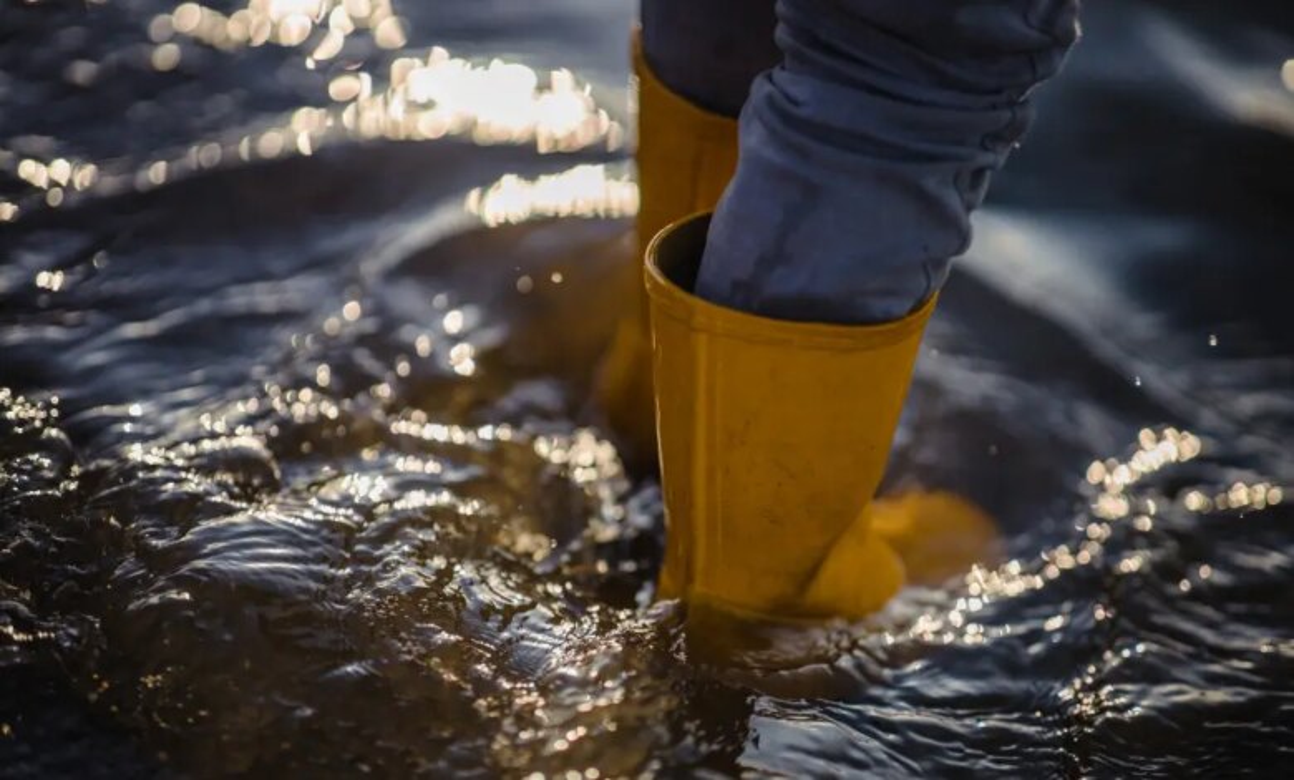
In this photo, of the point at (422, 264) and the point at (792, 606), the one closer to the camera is the point at (792, 606).
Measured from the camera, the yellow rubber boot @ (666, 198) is 1.32 meters away.
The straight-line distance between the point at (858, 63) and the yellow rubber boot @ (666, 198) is 0.28 meters.
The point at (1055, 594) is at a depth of 1.28 meters.
